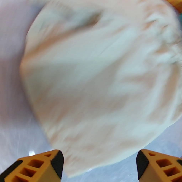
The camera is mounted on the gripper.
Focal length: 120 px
[INFO] the blurred beige garment near 103,85 distance from viewpoint: 7.5 in
[INFO] range to point 151,116: 8.6 in
[INFO] greater camera distance (point 179,115, point 65,167): point 179,115
[INFO] point 9,113 vs point 121,136 nearer camera: point 9,113
